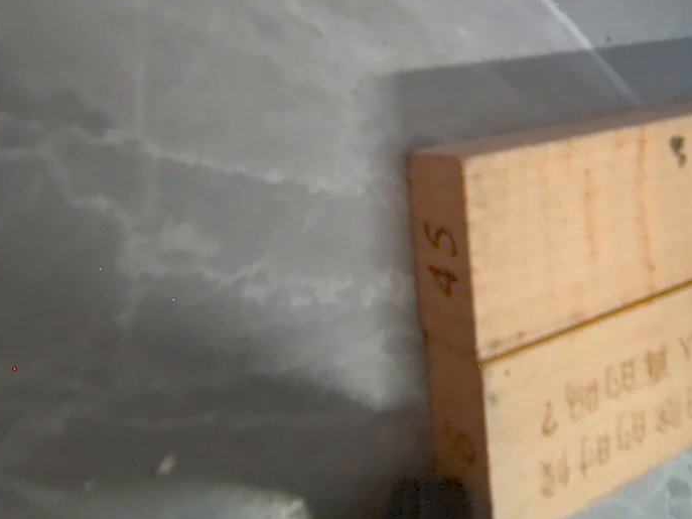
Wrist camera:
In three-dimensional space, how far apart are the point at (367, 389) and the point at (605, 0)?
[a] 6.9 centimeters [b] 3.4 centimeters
a
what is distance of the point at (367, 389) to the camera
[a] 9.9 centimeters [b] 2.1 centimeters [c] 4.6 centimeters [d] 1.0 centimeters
a
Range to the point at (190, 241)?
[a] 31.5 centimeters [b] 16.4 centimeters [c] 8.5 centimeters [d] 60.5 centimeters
c
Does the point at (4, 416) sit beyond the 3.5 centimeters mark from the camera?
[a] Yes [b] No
a
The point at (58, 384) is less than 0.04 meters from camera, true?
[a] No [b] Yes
a
